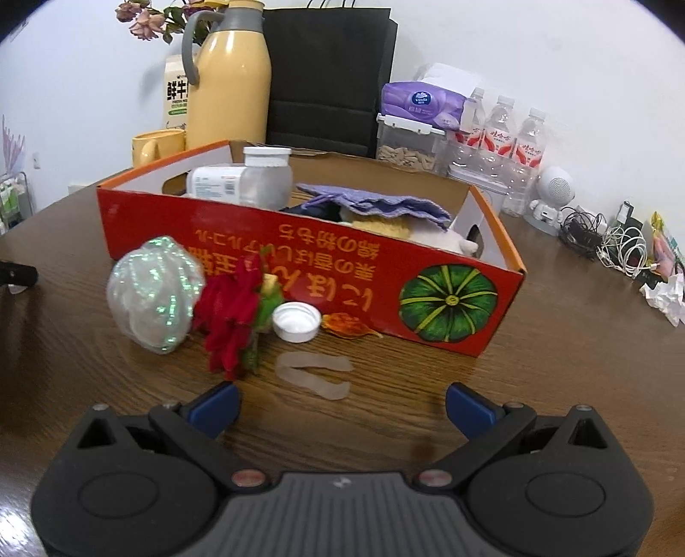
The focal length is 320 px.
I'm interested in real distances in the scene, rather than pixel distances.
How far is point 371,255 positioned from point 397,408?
0.280 ft

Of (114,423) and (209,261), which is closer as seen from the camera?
(114,423)

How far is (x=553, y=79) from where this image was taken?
391 millimetres

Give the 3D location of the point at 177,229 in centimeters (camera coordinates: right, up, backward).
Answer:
(-11.6, 5.5, -19.5)

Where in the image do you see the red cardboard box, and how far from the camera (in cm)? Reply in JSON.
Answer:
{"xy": [308, 262], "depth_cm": 18.8}

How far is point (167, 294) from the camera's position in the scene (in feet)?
0.486

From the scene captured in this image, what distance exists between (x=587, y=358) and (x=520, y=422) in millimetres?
228

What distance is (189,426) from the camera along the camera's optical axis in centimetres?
7.3

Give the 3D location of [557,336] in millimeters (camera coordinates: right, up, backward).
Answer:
(195, -25, -243)

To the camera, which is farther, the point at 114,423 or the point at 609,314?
the point at 609,314

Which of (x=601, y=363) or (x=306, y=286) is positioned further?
(x=601, y=363)

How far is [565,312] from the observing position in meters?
0.281

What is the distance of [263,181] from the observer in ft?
0.789

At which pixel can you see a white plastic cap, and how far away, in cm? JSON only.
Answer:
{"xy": [296, 321], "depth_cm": 19.3}

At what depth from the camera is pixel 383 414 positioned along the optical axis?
16.1 centimetres

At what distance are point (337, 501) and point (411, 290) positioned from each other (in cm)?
14.7

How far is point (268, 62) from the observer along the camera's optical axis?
0.381 meters

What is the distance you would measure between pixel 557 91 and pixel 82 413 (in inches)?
31.05

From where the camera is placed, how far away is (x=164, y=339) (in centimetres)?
15.3
